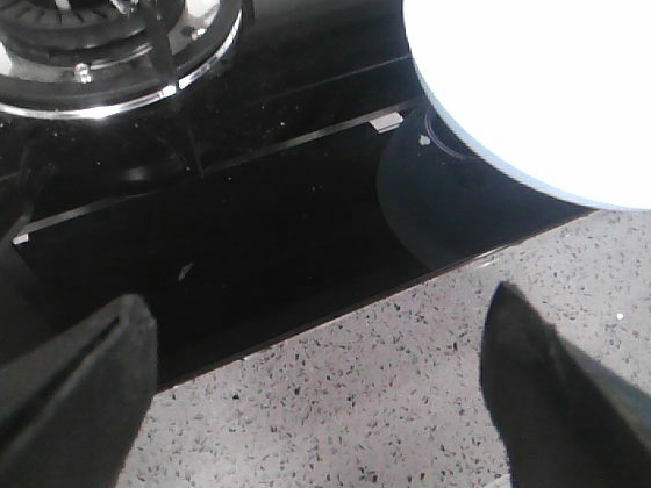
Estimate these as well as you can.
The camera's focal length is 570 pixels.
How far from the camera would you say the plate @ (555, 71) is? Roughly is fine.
Estimated at 26 cm.

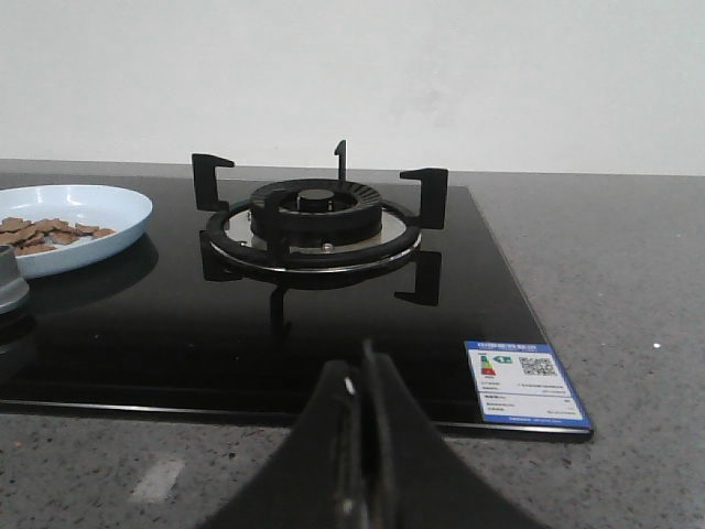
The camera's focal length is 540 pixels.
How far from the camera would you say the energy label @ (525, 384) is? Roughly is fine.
Estimated at 26 cm.

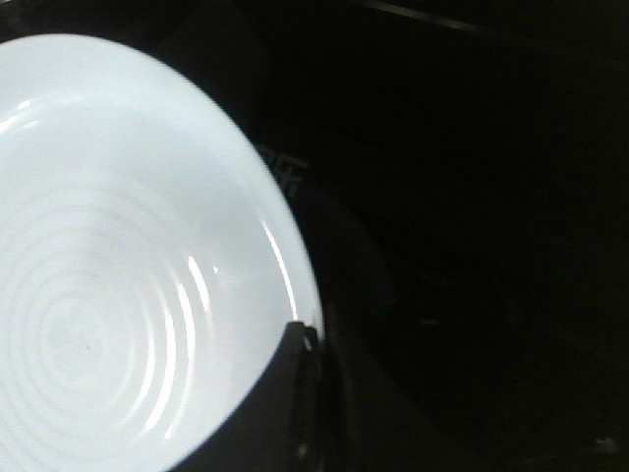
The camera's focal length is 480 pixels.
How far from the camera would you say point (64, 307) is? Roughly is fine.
Estimated at 14 cm.

